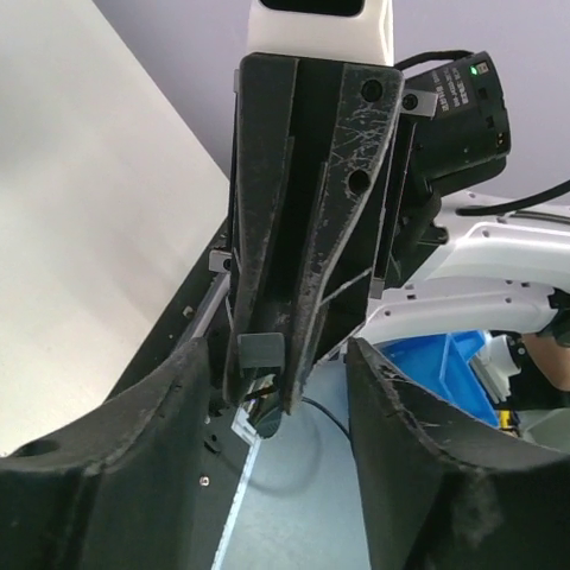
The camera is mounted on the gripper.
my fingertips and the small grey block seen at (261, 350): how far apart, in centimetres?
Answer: 0.6 centimetres.
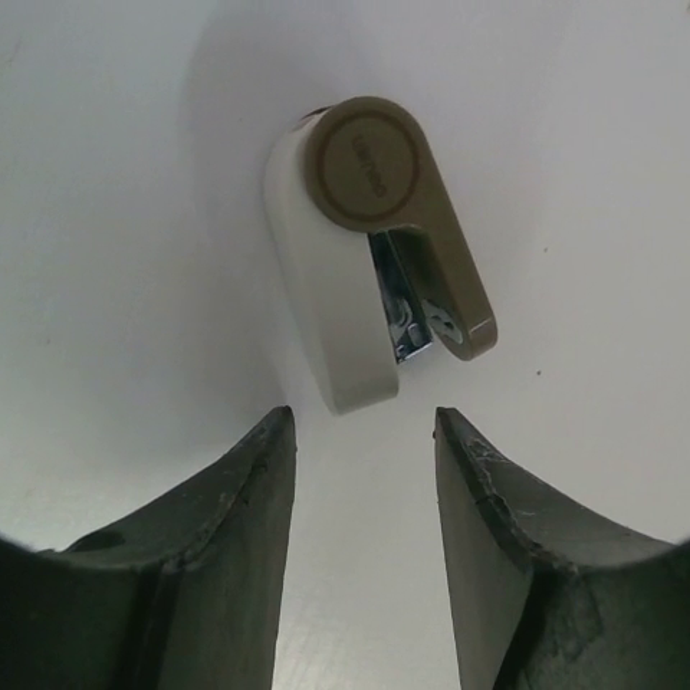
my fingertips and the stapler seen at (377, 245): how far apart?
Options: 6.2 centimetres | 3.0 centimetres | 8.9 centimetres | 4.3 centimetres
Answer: 4.3 centimetres
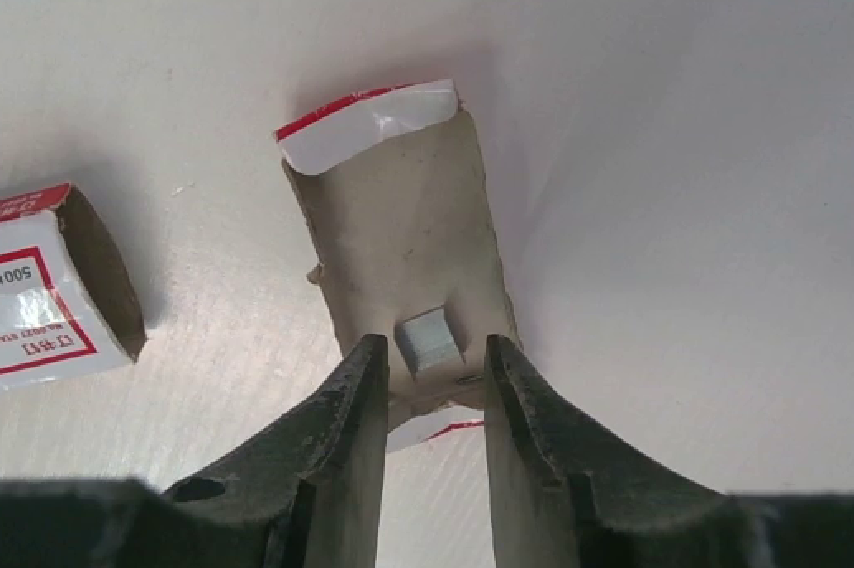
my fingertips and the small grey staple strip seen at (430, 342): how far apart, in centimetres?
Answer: 0.7 centimetres.
